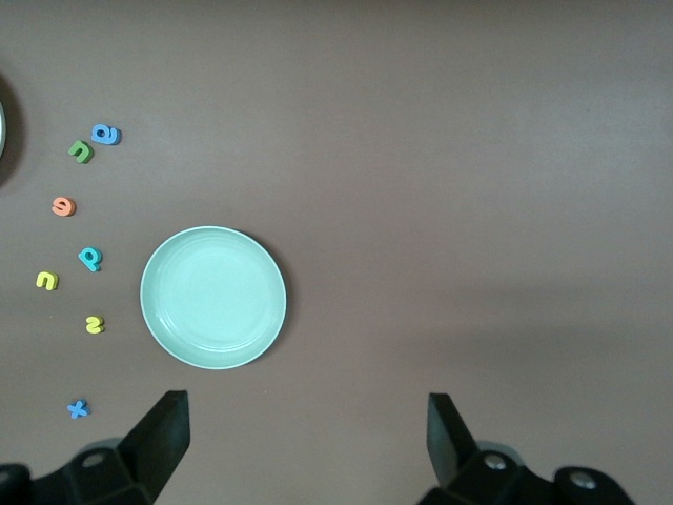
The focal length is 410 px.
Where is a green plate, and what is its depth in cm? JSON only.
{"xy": [212, 297], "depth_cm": 57.0}
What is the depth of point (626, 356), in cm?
57.2
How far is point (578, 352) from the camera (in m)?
0.573
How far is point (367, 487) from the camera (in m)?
0.607
